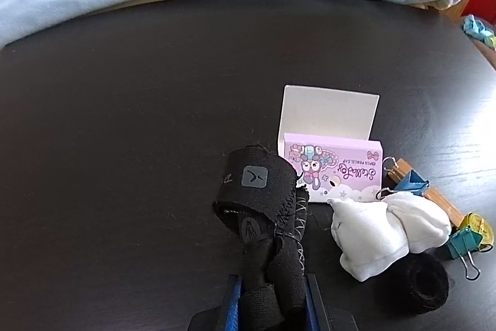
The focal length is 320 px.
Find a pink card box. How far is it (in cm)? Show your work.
Pixel: (332, 167)
Edges: (330, 198), (334, 137)
Span in the image = √((334 − 330)² + (198 − 137)²) = 61 px
True span ≈ 3.8 cm
Depth = focal length × true span ÷ span in the image = 320 × 3.8 ÷ 61 = 19.9 cm
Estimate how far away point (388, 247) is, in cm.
15.2
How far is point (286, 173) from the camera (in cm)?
13.0
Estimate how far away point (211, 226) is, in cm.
17.5
